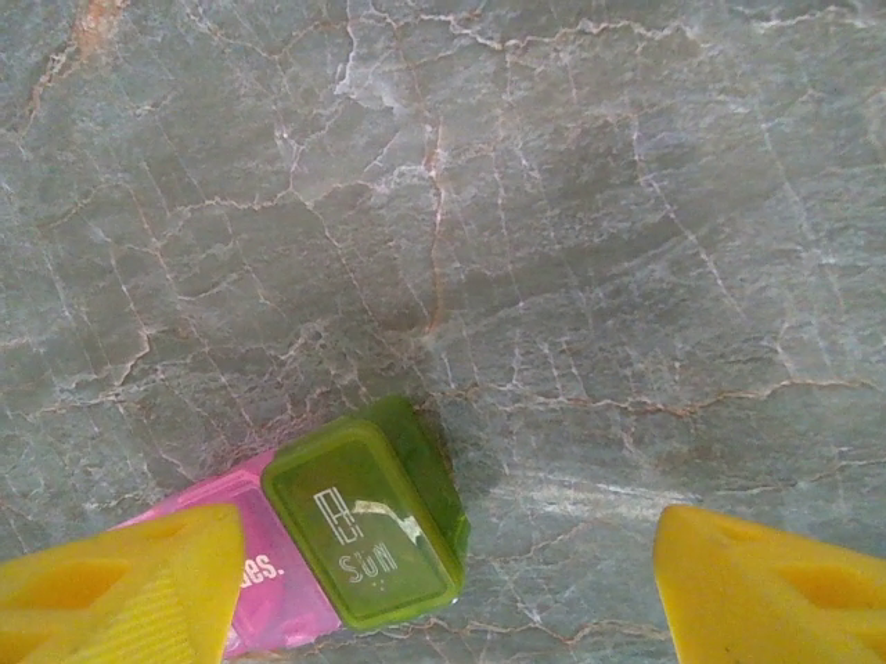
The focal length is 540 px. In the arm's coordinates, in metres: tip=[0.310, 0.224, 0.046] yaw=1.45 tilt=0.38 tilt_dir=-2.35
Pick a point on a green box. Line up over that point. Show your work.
Green box: pixel (362, 491)
Where the gripper would land: (489, 458)
Error right in the picture ~ -0.018 m
Error up in the picture ~ 0.003 m
Picture right, in the arm's axes = (cos(yaw), sin(yaw)) = (cos(1.45), sin(1.45)) = (0.121, 0.993)
Picture up, in the arm's axes = (-sin(yaw), cos(yaw)) = (-0.993, 0.121)
Move = error right * picture right + error up * picture up = -0.018 * (0.121, 0.993) + 0.003 * (-0.993, 0.121) = (-0.005, -0.018) m
New position = tip + move = (0.310, 0.224) + (-0.005, -0.018) = (0.305, 0.206) m
Distance to move = sqrt((-0.005)**2 + (-0.018)**2) = 0.019 m
Already lined up (within 0.02 m)? 0.019 < 0.02, so yes
